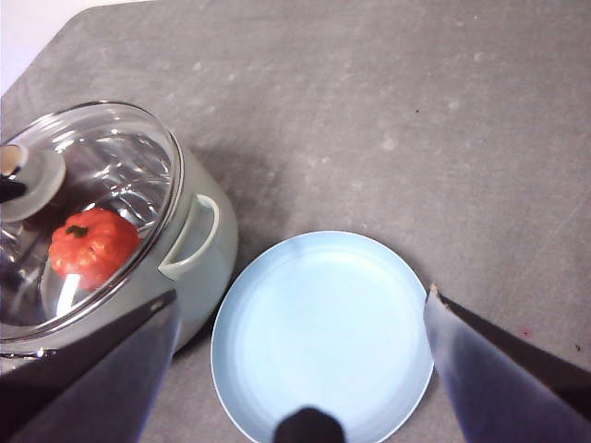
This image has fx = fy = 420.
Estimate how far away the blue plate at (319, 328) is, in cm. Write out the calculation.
Actual size: about 16.1 cm
Edge pixels: (322, 232), (322, 410)
Size in the image = 410 - 232 = 178 px
Depth = focal length * actual size / size in the image = 420 * 16.1 / 178 = 38.0 cm
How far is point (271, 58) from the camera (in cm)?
62.9
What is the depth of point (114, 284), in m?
0.308
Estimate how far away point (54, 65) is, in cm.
81.6
